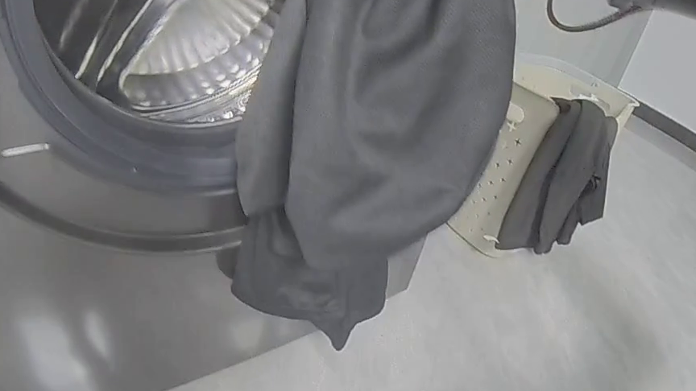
How far are the cloth @ (x=559, y=196) and the basket @ (x=543, y=80) from each other?
[a] 17.4 inches
[b] 9.2 inches
[a]
How long is the cloth @ (x=559, y=196) from one end to the other?
[a] 10.8 inches
[b] 22.5 inches
[c] 2.5 inches
[d] 5.2 inches
[a]
Which is farther away in this picture, the cloth @ (x=559, y=196) or the basket @ (x=543, y=80)?
[a] the basket
[b] the cloth
[a]
